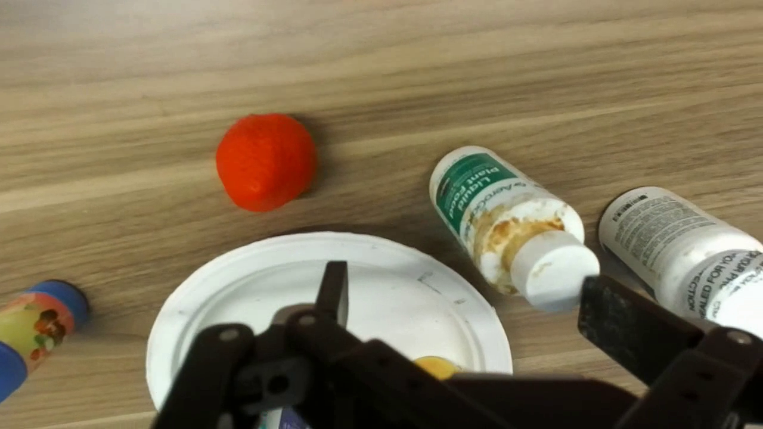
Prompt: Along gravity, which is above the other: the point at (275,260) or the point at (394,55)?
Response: The point at (275,260) is higher.

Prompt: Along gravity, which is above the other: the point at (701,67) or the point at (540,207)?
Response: The point at (540,207) is higher.

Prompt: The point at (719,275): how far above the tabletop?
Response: It's 78 mm up.

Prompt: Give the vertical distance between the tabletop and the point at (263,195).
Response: It's 49 mm up.

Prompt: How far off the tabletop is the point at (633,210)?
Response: It's 18 mm up.

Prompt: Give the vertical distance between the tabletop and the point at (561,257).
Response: Its height is 98 mm.

